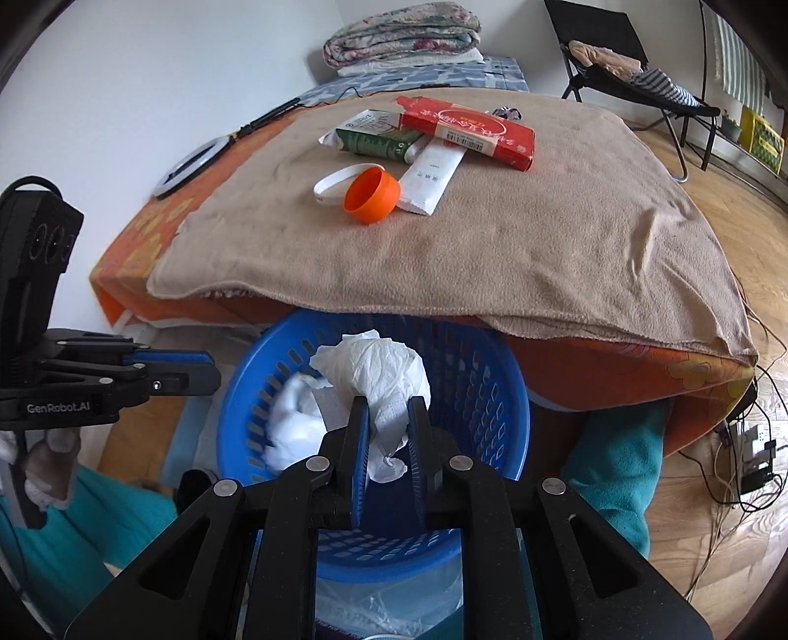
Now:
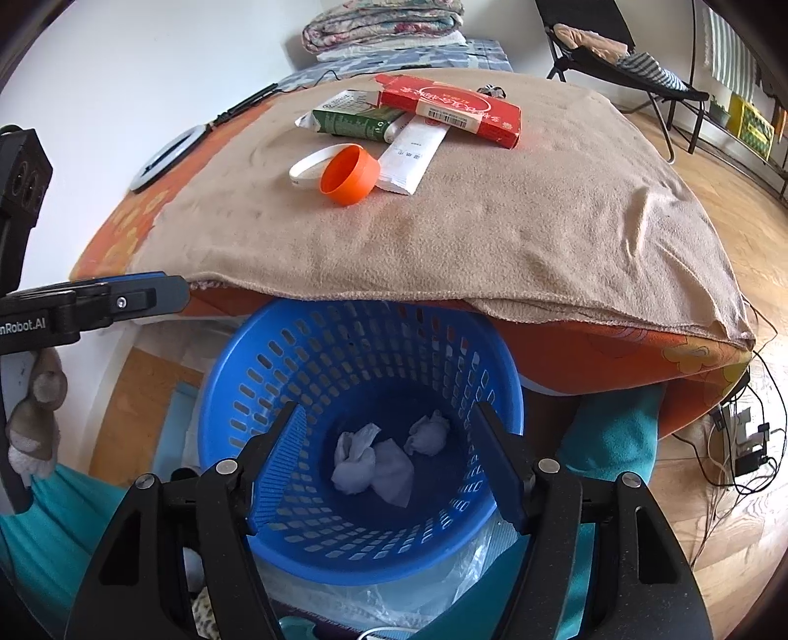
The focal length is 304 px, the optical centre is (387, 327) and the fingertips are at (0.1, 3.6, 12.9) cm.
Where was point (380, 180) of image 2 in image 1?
[400, 201]
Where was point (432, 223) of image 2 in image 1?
[448, 243]
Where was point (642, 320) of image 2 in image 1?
[644, 337]
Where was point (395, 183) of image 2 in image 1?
[414, 204]
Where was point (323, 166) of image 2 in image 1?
[347, 185]
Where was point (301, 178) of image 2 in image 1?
[325, 195]
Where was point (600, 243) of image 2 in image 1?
[606, 263]
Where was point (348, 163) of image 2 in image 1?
[371, 183]
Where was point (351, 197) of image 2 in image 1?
[373, 216]
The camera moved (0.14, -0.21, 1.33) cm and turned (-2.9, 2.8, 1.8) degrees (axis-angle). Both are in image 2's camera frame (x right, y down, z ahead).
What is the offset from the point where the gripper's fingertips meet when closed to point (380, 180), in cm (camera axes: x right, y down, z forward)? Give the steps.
Same point in image 1: (400, 201)
Lens distortion: small
With the camera's turn undone = (400, 201) rotated by (2.9, -2.8, -1.8) degrees = (381, 183)
Disparity in y = 183 - 180 = 3 px, too small to triangulate
Estimated depth: about 21.2 cm
Right of the camera: about -0.6 cm
Down from the camera: about -11.2 cm
From the fingertips = (right, down, depth) - fingertips = (-0.6, -11.2, 21.2) - (0.1, 3.6, 12.9) = (-0.7, -14.8, 8.3) cm
Between the fingers? no
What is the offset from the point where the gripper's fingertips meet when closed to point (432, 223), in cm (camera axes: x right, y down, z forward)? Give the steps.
Same point in image 1: (448, 243)
Lens distortion: small
With the camera's turn undone = (448, 243) rotated by (2.9, -2.8, -1.8) degrees = (431, 225)
Disparity in y = 225 - 223 = 2 px, too small to triangulate
Estimated depth: about 19.0 cm
Right of the camera: about 2.9 cm
Down from the camera: about -6.8 cm
From the fingertips = (right, down, depth) - fingertips = (2.9, -6.8, 19.0) - (0.1, 3.6, 12.9) = (2.8, -10.4, 6.1) cm
Between the fingers? no
